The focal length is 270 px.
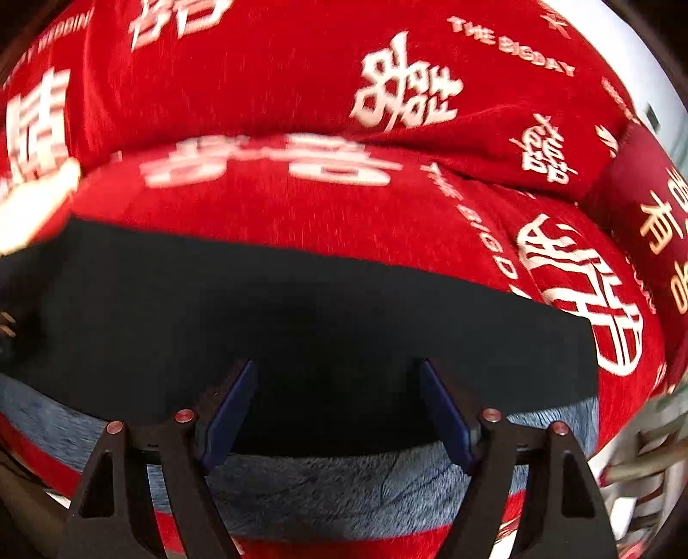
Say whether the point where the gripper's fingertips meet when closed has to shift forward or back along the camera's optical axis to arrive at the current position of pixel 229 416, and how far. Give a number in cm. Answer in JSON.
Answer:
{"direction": "back", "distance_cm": 5.0}

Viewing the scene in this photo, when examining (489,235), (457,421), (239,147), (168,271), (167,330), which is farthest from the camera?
(239,147)

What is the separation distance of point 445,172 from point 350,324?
0.37 metres

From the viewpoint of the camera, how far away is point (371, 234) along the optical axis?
0.761 feet

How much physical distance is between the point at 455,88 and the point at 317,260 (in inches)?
16.70

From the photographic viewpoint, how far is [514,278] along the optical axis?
0.24 metres

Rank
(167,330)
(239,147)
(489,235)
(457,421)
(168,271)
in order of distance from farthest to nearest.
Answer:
1. (239,147)
2. (489,235)
3. (168,271)
4. (167,330)
5. (457,421)

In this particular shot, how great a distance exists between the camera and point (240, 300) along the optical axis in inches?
5.43

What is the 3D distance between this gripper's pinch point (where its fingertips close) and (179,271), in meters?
0.11

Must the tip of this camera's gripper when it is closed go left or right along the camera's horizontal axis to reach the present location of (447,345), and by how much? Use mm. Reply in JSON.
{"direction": "right", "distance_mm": 61}

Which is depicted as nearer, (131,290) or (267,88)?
(131,290)

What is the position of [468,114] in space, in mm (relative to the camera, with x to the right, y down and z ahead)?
(226, -307, 339)

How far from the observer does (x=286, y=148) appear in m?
0.35

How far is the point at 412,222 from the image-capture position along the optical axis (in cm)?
25.6

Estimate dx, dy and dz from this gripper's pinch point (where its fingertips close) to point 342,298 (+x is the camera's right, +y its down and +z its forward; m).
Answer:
(0.001, -0.033, 0.016)

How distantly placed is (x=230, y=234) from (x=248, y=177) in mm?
108

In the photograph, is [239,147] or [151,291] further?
[239,147]

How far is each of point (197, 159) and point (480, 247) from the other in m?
0.39

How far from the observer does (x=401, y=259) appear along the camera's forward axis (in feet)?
0.71

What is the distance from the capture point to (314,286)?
14.7 centimetres

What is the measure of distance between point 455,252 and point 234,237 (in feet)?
0.67

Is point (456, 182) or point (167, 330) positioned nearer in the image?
point (167, 330)

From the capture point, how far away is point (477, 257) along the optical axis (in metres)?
0.24

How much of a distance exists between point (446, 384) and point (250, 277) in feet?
0.38

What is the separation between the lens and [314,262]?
156 millimetres

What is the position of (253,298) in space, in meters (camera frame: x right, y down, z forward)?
(-0.045, 0.003, 0.139)

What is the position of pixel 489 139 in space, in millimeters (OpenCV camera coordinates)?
(266, -269, 350)
